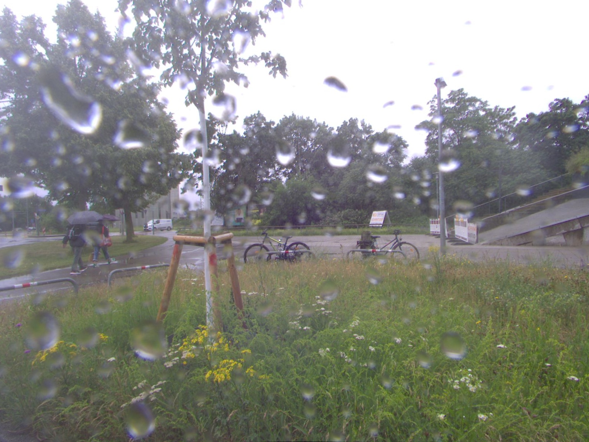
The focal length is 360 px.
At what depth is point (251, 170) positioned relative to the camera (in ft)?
163

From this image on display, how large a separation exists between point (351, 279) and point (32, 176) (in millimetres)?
17816

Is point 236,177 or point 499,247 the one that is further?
point 236,177

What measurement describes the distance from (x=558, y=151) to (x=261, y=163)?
122 ft

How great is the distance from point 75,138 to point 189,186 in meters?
33.4

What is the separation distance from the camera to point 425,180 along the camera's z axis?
41533mm

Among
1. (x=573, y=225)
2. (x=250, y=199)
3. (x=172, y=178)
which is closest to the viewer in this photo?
(x=573, y=225)

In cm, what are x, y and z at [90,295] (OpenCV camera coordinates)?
(-342, 120, 611)

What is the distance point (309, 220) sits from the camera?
141 ft

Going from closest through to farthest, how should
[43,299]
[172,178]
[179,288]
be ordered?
[43,299], [179,288], [172,178]

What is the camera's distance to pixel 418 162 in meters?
43.1

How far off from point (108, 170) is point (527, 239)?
1777cm

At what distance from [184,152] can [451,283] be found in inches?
1059

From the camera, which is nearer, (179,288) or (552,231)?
(179,288)

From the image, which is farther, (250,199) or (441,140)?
(250,199)

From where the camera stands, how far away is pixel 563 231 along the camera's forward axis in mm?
13325

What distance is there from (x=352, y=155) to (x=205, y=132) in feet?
158

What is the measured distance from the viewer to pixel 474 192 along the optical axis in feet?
122

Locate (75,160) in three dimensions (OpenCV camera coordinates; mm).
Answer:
(-8921, -2388, 14975)

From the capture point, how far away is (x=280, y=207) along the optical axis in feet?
140

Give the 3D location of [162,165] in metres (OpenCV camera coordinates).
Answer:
(-9.57, -3.86, 26.46)

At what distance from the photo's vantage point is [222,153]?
49.8 metres

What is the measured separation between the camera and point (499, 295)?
15.0 feet
